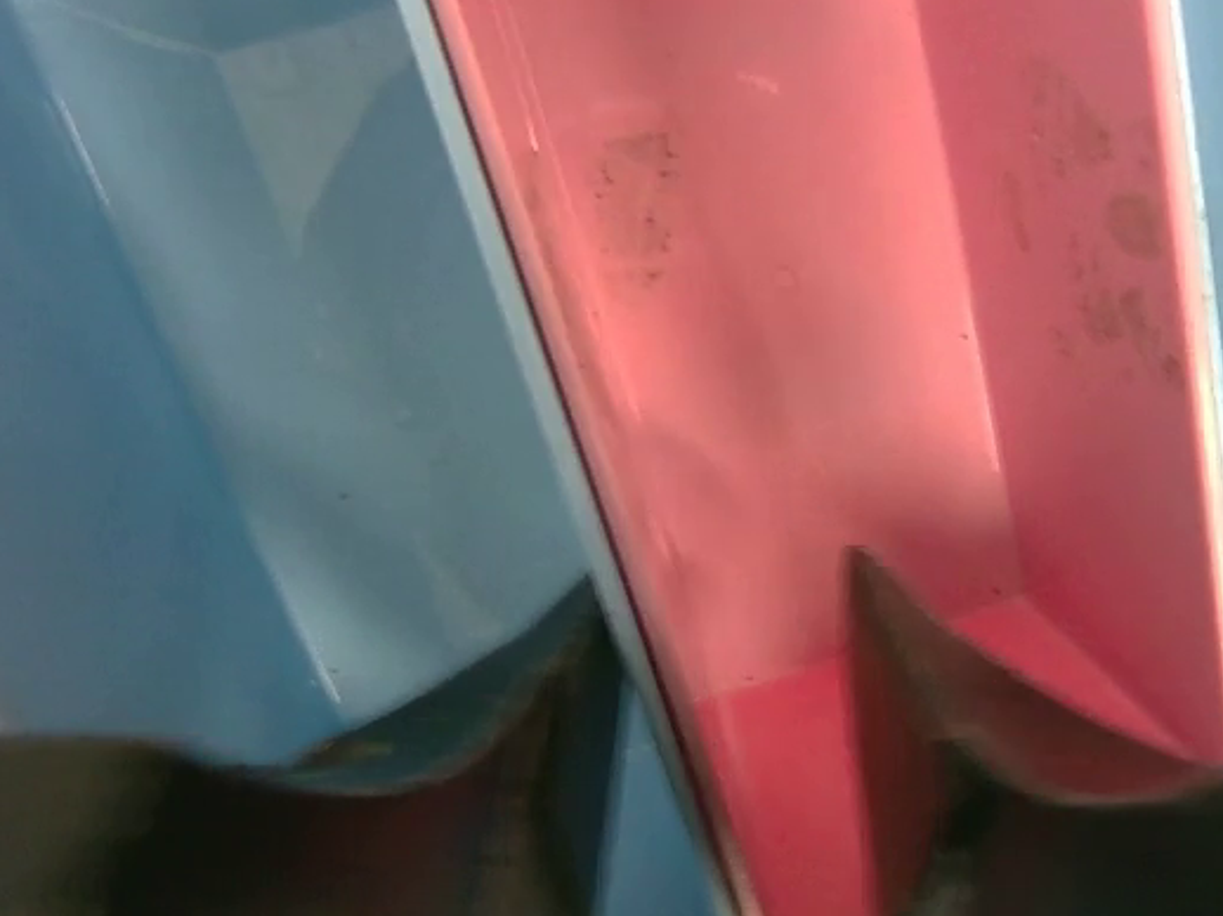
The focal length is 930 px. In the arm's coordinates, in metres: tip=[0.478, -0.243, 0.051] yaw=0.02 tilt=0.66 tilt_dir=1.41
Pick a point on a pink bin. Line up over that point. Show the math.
Pink bin: at (839, 156)
Going straight down, the gripper lands at: (717, 525)
Offset right in the image ≈ 0.020 m
Offset up in the image ≈ 0.066 m
Image right, in the arm's axes = (cos(yaw), sin(yaw)) = (cos(0.02), sin(0.02)) = (1.000, 0.020)
Image up, in the arm's axes = (-sin(yaw), cos(yaw)) = (-0.020, 1.000)
Move = offset right * image right + offset up * image up = 0.020 * (1.000, 0.020) + 0.066 * (-0.020, 1.000) = (0.019, 0.066) m
Target = tip + move = (0.478, -0.243) + (0.019, 0.066) = (0.497, -0.177) m
Length of the move = sqrt(0.019^2 + 0.066^2) = 0.069 m
Lined up before moving (within 0.02 m)? 0.069 >= 0.02, so no
